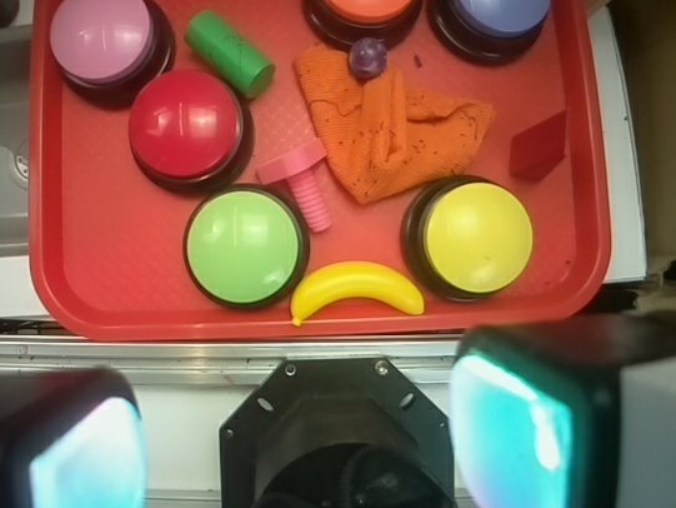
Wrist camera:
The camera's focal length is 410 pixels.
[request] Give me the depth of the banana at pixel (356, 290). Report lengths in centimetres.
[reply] The camera is 27.6 cm from the banana at pixel (356, 290).
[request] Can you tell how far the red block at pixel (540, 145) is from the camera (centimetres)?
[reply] 27.9 cm.
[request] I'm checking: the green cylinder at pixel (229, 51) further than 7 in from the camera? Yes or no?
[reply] Yes
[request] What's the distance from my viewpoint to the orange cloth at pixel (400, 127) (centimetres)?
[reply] It's roughly 26.0 cm from the lens.
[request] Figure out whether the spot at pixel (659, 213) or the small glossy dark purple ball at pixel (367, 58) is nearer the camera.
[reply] The small glossy dark purple ball at pixel (367, 58) is nearer the lens.
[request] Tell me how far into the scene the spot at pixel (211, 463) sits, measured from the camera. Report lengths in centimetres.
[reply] Around 28.4 cm.
